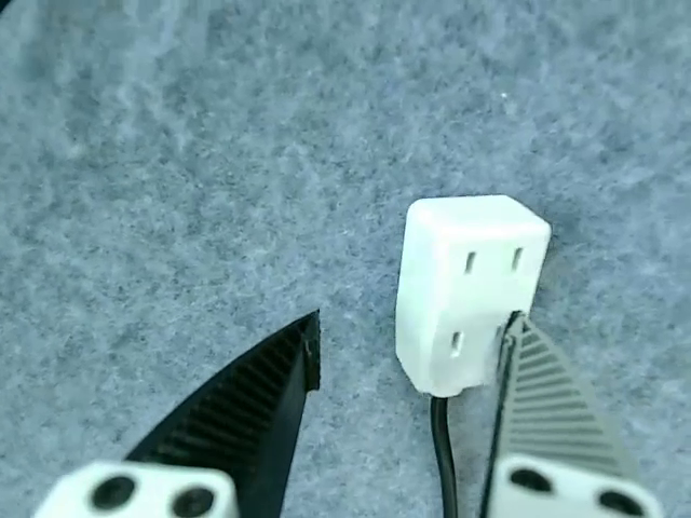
Is the point at (674, 294) less than 0.2m from the camera? Answer: Yes
Is the point at (348, 231) less than 0.05m out from the lens? Answer: No
how far is the point at (185, 192) from the point at (70, 68) in real life
[meters] Digits only. Answer: 0.037
Which is nearer to the camera, would you say: the point at (174, 367) or the point at (520, 206)? Answer: point at (520, 206)
Tell me the distance between the camera and the point at (185, 192). [meters] Digits only. Answer: 0.125
What distance is the point at (70, 68) from the camera at, in meters? Digits only. Answer: 0.112
Can you tell if the point at (481, 316) is more than 0.06m away from the camera? Answer: Yes
Please compute the straight-line distance between the point at (174, 367) and the point at (348, 231). [meters] Digits only. Answer: 0.069
